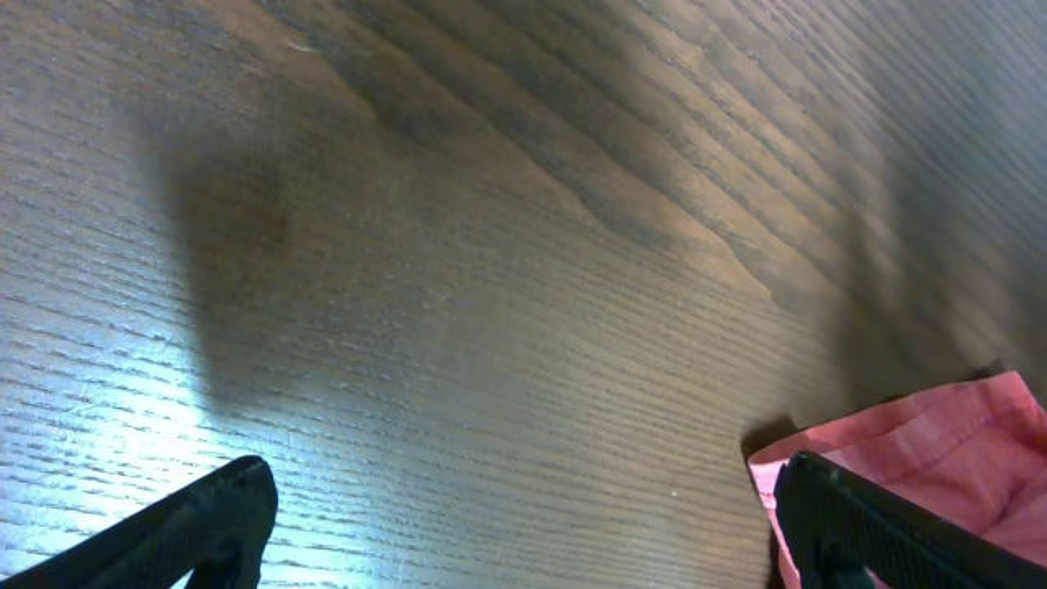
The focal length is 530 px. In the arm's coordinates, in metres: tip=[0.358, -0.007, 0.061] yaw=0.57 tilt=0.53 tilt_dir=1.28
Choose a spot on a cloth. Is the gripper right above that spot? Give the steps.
Cloth: at (946, 444)
Where the gripper would land: (426, 377)
Offset right in the image ≈ 0.253 m
Offset up in the image ≈ -0.058 m
Image right, in the arm's axes = (cos(yaw), sin(yaw)) = (cos(0.57), sin(0.57)) = (0.842, 0.540)
Image up, in the arm's axes = (-sin(yaw), cos(yaw)) = (-0.540, 0.842)
Move = offset right × image right + offset up × image up = 0.253 × (0.842, 0.540) + (-0.058) × (-0.540, 0.842) = (0.244, 0.088) m
Goal = tip + move = (0.358, -0.007) + (0.244, 0.088) = (0.602, 0.081) m
Distance to move = √(0.244² + 0.088²) = 0.259 m
Lined up (within 0.02 m)? 0.259 ≥ 0.02, so no
